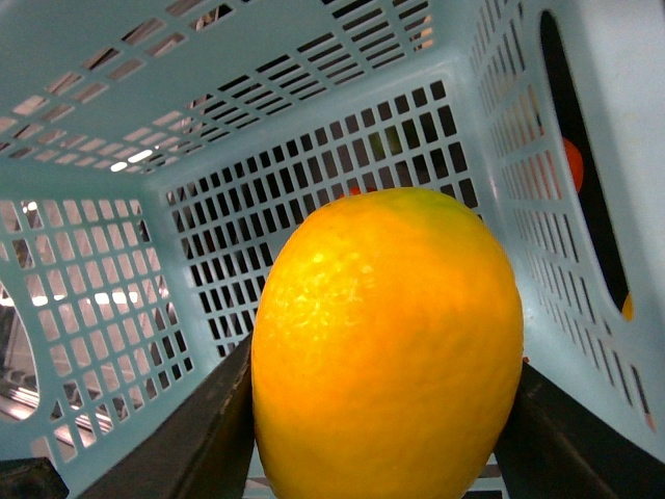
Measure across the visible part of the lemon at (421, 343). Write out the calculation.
Physical size ≈ 4.9 cm
Edges: (253, 343), (522, 343)
Size in the image = 522 - 253 = 269 px
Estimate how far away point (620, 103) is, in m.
0.102
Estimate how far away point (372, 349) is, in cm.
6.4
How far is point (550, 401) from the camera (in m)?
0.075
